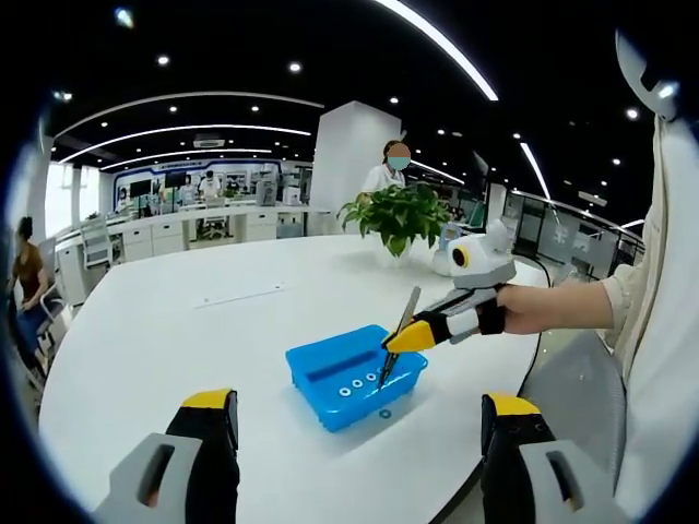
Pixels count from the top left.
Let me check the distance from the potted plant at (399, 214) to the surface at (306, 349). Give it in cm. 54.8 centimetres.
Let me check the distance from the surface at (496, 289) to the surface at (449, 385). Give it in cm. 18.7 centimetres.
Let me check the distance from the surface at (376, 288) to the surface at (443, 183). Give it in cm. 498.0 centimetres.
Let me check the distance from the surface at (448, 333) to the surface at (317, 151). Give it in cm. 361.2 centimetres.
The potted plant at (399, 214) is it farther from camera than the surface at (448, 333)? Yes.
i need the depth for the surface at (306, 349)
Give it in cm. 30.4 centimetres.
